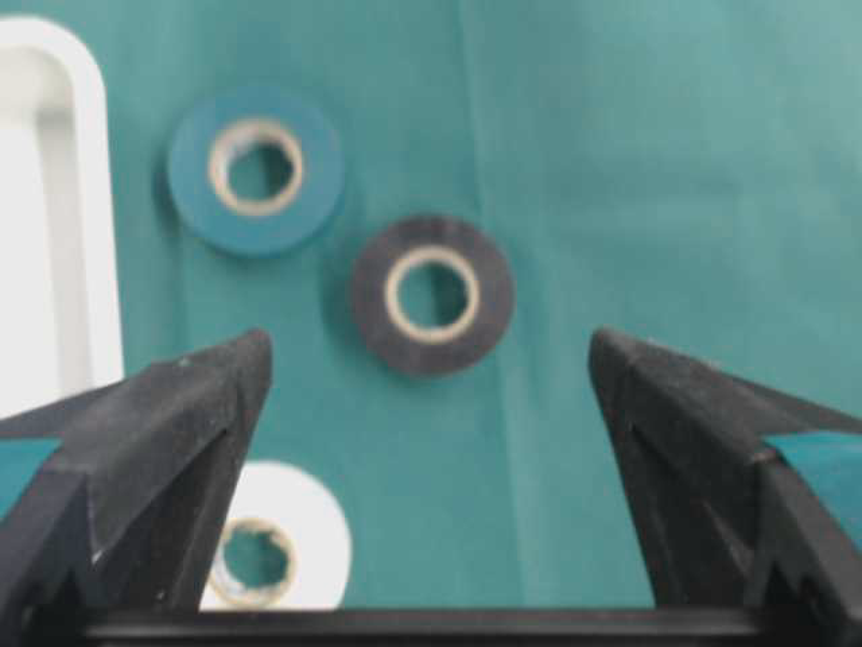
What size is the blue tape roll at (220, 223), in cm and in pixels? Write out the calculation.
Physical size ≈ 7.2 cm
Edges: (175, 201), (339, 141)
Size in the image = √((339 − 175)² + (201 − 141)²) = 175 px
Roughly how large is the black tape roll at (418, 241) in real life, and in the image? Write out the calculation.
Physical size ≈ 6.6 cm
Edges: (355, 320), (509, 268)
Size in the image = √((509 − 355)² + (320 − 268)²) = 163 px
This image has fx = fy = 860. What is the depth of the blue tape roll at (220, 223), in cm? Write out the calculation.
Depth = focal length × physical size / size in the image = 860 × 7.2 / 175 = 35.4 cm
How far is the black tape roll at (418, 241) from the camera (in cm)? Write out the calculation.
Depth = focal length × physical size / size in the image = 860 × 6.6 / 163 = 34.8 cm
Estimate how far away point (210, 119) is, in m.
0.36
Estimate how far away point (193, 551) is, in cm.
12.9
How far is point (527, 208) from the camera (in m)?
0.37
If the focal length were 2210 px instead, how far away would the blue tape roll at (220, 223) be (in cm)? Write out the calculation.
Depth = focal length × physical size / size in the image = 2210 × 7.2 / 175 = 90.9 cm
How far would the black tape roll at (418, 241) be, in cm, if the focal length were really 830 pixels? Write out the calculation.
Depth = focal length × physical size / size in the image = 830 × 6.6 / 163 = 33.6 cm
